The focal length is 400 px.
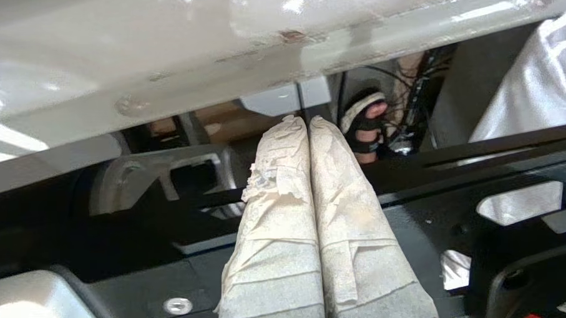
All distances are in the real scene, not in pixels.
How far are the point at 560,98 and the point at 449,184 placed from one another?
476 mm

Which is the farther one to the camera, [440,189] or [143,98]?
[440,189]

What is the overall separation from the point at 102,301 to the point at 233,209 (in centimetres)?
8.0

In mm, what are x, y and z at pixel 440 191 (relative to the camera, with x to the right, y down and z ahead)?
(65, 14, 167)

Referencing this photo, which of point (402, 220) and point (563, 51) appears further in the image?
point (563, 51)

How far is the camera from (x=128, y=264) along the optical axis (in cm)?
18.6

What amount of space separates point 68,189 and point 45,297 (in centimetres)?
11.9

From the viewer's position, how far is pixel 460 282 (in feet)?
0.632

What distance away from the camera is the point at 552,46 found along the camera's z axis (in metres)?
0.537

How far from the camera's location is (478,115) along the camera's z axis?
748mm

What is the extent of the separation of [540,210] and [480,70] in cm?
65.0

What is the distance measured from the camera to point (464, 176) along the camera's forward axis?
16.5cm

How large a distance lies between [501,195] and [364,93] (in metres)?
0.749

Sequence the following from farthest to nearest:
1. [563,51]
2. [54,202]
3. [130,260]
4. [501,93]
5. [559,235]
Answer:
[501,93] → [563,51] → [54,202] → [130,260] → [559,235]

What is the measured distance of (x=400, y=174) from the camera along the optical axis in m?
0.178

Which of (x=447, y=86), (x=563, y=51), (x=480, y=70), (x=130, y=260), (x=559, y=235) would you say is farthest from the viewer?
(x=447, y=86)

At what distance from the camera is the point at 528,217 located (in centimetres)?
17.2

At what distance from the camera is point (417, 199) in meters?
0.169

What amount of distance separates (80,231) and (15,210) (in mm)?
130

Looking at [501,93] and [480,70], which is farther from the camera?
[480,70]

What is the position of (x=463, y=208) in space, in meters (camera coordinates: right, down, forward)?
(0.076, 0.021, 0.171)

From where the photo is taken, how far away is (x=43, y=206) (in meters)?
0.288

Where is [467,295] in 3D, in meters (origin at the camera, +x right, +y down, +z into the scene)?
(0.088, 0.066, 0.194)
